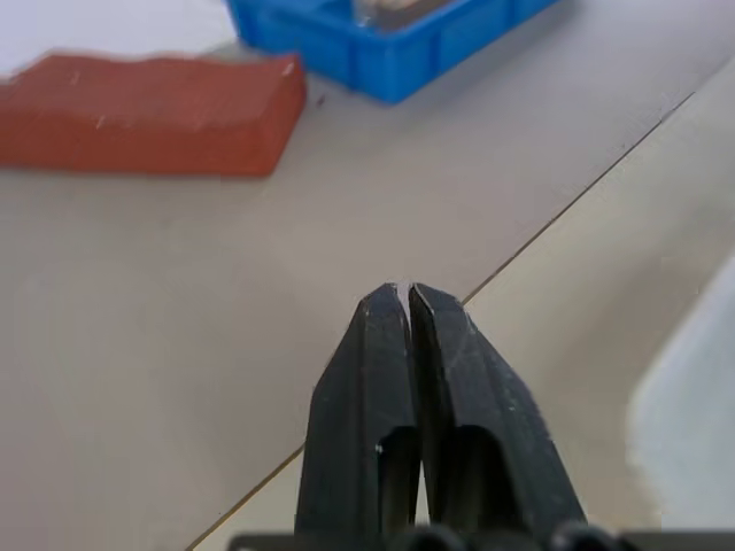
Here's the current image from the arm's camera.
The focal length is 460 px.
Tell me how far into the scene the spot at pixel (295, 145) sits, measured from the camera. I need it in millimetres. 348 mm
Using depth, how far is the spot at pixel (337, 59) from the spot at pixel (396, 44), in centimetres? 6.6 cm
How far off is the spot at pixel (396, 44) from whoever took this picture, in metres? 0.320 m
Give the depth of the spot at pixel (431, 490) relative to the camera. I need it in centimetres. 6.9 cm
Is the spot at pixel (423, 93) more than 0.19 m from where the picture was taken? yes
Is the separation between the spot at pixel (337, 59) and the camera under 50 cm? yes
